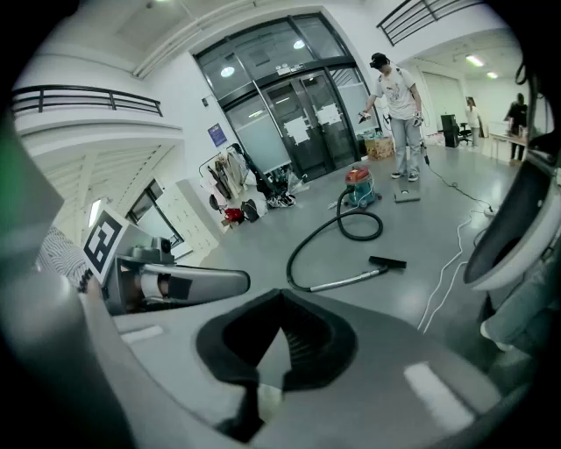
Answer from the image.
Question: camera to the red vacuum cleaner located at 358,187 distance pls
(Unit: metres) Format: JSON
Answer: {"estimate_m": 1.3}

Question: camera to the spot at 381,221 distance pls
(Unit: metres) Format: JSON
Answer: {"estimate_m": 1.0}

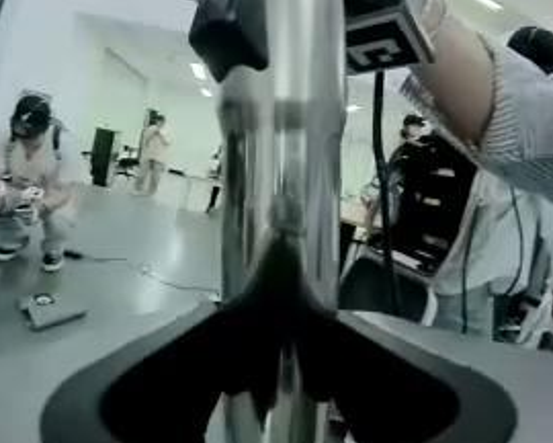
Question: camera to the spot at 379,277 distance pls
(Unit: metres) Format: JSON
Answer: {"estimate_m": 0.9}

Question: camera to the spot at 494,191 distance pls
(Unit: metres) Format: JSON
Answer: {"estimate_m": 0.7}

